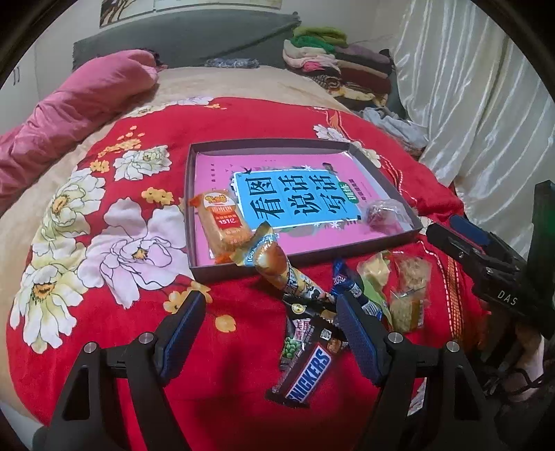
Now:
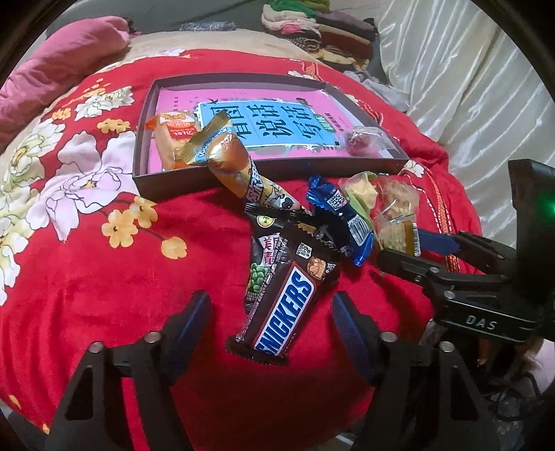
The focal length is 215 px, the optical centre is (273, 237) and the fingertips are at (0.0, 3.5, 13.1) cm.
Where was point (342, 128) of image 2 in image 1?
[365, 197]
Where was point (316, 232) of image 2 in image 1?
[336, 317]
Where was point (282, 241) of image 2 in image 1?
[310, 327]
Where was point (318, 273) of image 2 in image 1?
[335, 349]
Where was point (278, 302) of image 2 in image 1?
[305, 368]
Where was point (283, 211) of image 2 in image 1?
[312, 300]
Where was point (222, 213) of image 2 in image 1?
[263, 298]
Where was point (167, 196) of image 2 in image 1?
[217, 280]
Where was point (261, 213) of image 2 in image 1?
[294, 302]
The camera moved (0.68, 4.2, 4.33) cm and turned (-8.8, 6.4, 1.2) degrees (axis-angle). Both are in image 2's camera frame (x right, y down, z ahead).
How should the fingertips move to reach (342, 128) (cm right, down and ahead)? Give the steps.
Match in image 1: (365, 197)
Lens distortion: too large to triangulate
Estimated depth ≈ 27.2 cm
Right of the camera ≈ 10.1 cm
Down from the camera ≈ -15.8 cm
From the fingertips = (right, down, depth) − fingertips = (10.1, -15.8, 27.2) − (0.0, 3.5, 13.1) = (10.1, -19.3, 14.1) cm
Between the fingers? no
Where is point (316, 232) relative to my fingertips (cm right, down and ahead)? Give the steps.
Match in image 1: (336, 317)
Lens distortion: too large to triangulate
Estimated depth ≈ 13.5 cm
Right of the camera = (x − centre x) × depth / focal length = (316 − 273) × 13.5 / 215 = 2.7 cm
Down from the camera = (y − centre y) × depth / focal length = (232 − 237) × 13.5 / 215 = -0.3 cm
From the fingertips = (right, down, depth) − fingertips = (2.7, -0.3, 13.5) − (0.0, 3.5, 13.1) = (2.7, -3.8, 0.4) cm
Between the fingers? no
